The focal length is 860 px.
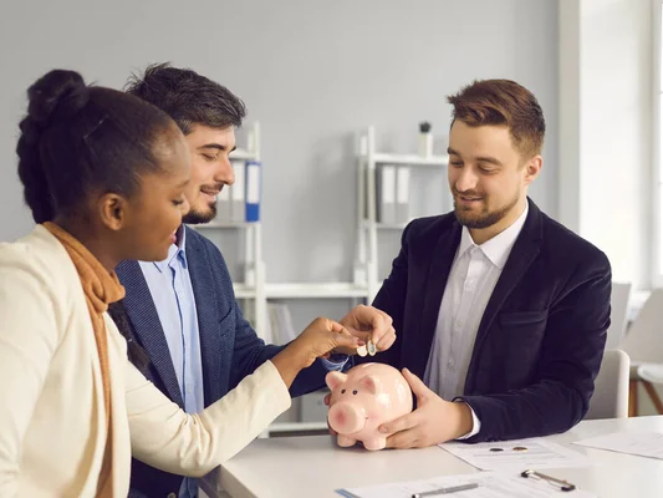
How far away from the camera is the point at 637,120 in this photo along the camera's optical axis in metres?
5.11

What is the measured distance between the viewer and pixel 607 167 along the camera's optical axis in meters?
5.06

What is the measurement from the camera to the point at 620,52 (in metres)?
5.07

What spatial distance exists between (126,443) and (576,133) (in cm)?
432

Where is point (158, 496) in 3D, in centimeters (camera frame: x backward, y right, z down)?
(-159, -32, 46)

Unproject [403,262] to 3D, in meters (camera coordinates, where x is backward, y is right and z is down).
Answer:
(-2.17, 0.18, 0.03)

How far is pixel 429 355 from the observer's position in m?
2.01

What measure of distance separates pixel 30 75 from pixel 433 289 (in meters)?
3.09

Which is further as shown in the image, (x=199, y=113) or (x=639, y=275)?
(x=639, y=275)

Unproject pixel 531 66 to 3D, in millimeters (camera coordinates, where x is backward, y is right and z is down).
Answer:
(-5163, 1194, -1086)

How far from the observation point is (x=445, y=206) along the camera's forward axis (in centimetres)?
496

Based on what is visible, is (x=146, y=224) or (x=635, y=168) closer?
(x=146, y=224)

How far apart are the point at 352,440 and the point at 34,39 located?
3.50 meters

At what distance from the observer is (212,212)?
190 cm

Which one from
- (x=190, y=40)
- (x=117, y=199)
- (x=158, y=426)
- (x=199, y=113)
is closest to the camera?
(x=117, y=199)

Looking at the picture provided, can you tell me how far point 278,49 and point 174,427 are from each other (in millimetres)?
3604

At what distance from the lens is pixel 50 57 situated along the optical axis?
4.38m

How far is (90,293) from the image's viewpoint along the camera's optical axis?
1.12m

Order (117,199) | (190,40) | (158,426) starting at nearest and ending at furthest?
1. (117,199)
2. (158,426)
3. (190,40)

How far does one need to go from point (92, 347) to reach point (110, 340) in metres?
0.09

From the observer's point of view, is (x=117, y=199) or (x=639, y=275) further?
(x=639, y=275)

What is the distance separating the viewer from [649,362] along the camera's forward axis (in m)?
4.23

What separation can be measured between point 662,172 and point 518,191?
3480mm
